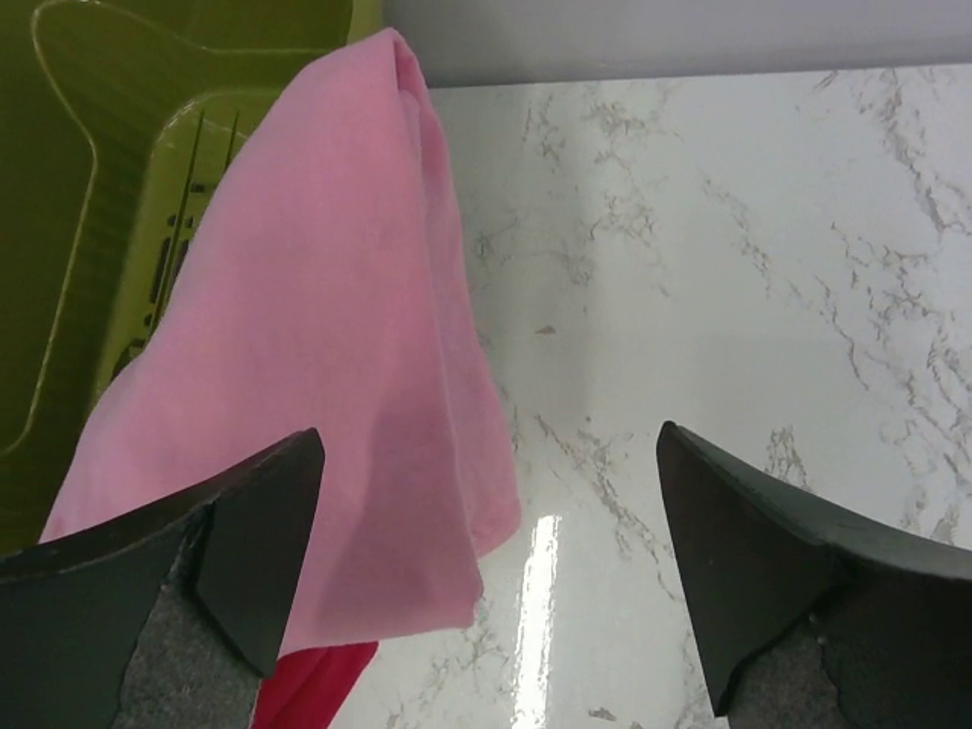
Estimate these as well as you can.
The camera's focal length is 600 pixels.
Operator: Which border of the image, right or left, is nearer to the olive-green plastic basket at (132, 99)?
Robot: left
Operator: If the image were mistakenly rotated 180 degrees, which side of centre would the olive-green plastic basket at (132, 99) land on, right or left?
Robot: right
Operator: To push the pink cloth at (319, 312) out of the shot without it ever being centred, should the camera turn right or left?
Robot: right
